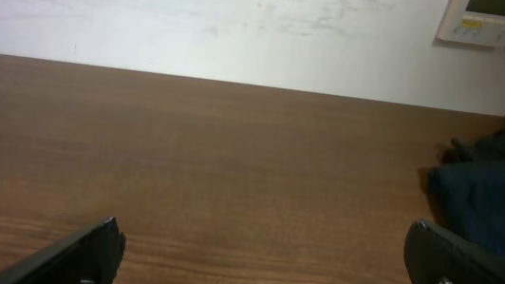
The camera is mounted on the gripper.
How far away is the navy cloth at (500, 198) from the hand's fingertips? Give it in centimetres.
38.8
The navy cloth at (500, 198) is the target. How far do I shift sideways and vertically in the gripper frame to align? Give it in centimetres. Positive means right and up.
[27.8, -16.0]
